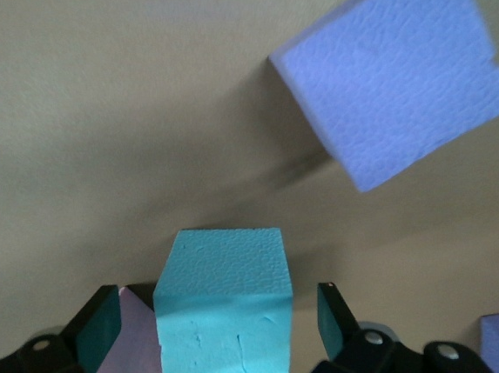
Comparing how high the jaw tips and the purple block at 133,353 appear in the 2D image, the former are higher.
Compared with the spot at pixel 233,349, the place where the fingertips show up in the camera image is higher.
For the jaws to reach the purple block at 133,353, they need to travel 1.9 inches to the left, 1.7 inches down and 0.5 inches forward.
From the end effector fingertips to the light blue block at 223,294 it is 1.1 inches.
